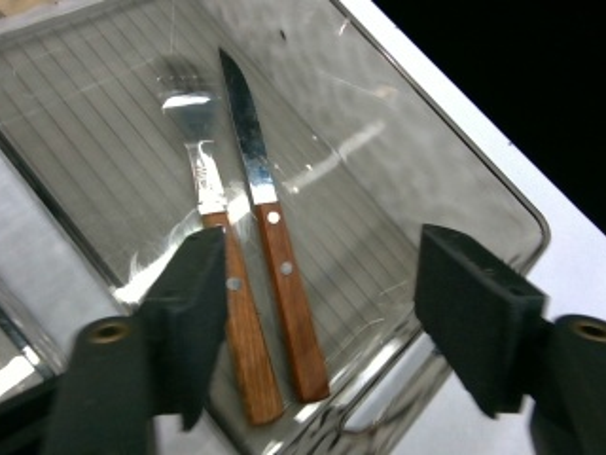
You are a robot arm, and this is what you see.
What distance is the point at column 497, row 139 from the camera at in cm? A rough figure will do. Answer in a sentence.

The distance from the camera to the point at column 497, row 139 is 31 centimetres.

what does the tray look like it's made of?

It looks like clear plastic.

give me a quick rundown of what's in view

A fork and a knife, both with brown wooden handles, lie side by side in a clear tray on a pale surface. Two dark gripper fingers come in from the bottom left and right. The top right corner of the view is black.

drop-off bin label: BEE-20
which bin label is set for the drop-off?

The drop-off bin label is BEE-20.

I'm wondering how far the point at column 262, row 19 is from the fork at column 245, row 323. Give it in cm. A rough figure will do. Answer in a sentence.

As the crow flies, the fork at column 245, row 323 to the point at column 262, row 19 is 17 centimetres.

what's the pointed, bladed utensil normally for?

It's normally used for cutting food.

